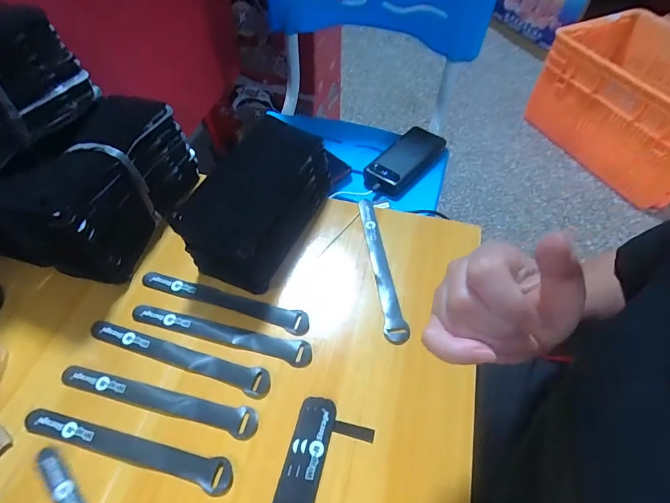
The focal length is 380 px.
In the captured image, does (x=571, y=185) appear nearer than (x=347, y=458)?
No

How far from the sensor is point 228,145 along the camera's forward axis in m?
1.468

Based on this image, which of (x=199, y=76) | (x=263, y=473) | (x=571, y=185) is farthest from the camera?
(x=571, y=185)

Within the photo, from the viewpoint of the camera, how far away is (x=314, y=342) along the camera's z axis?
404 millimetres

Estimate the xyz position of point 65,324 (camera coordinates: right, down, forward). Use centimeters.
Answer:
(-30.2, 8.2, 43.0)

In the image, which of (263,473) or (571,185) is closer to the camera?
(263,473)

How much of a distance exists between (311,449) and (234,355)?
12.0cm

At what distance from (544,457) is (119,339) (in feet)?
1.334

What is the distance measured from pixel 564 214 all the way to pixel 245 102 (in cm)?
124.2

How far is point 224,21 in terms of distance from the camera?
0.996m

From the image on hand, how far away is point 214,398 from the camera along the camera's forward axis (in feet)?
1.223

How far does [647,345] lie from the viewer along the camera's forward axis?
237 mm

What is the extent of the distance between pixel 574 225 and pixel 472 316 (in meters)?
1.493

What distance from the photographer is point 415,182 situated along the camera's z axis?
27.25 inches

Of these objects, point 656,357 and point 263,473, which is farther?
point 263,473

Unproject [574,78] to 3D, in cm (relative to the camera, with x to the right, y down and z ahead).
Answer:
(132.3, -95.3, 212.4)

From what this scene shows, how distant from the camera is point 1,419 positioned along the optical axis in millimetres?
370

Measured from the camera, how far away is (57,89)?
0.471 meters

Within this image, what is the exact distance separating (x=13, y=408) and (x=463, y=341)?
1.414 ft

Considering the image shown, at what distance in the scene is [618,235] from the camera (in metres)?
1.484

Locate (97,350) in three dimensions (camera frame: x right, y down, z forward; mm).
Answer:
(-251, 105, 407)

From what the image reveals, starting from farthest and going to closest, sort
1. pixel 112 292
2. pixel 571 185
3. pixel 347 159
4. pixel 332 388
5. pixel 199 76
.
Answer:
pixel 571 185 → pixel 199 76 → pixel 347 159 → pixel 112 292 → pixel 332 388

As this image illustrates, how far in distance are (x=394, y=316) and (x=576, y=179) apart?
1.705 m
